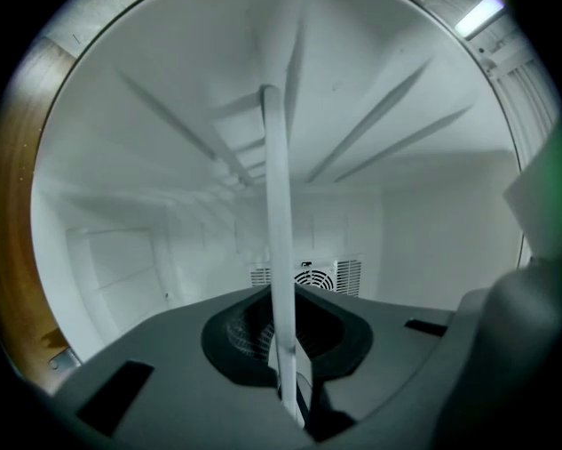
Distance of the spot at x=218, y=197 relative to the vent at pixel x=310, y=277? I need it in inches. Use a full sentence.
Measured in 3D, the distance from the vent at pixel x=310, y=277 to the spot at x=218, y=197 is 8 inches.
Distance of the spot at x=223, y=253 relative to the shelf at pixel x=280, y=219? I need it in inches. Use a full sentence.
Measured in 3D, the distance from the shelf at pixel x=280, y=219 to the spot at x=223, y=253 is 7 inches.
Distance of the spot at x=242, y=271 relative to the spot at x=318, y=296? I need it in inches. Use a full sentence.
Measured in 3D, the distance from the spot at x=318, y=296 to the spot at x=242, y=271 is 6 inches.
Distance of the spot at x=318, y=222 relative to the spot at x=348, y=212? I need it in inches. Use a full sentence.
Measured in 3D, the distance from the spot at x=348, y=212 to the spot at x=318, y=222 is 2 inches.
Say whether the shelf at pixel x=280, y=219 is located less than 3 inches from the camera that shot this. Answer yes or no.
yes
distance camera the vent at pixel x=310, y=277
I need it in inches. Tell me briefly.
The vent at pixel x=310, y=277 sits 8 inches from the camera.
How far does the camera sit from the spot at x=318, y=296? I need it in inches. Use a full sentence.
Seen from the camera, the spot at x=318, y=296 lies at a depth of 3 inches.
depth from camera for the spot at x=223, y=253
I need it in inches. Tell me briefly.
The camera depth at the spot at x=223, y=253 is 8 inches.
